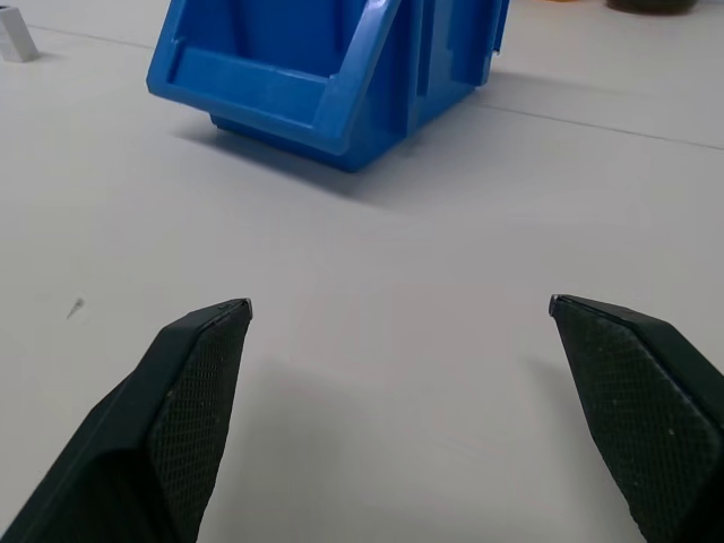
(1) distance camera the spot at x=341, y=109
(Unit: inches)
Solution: 6.6 inches.
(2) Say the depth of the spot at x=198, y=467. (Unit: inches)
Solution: 2.8 inches.
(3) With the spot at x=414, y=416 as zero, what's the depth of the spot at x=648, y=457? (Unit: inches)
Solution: -1.7 inches.
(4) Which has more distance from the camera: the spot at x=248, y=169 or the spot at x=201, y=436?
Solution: The spot at x=248, y=169.
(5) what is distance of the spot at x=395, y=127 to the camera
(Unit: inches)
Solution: 7.9 inches.
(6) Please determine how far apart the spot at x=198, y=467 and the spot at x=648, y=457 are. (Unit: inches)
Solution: 2.8 inches.
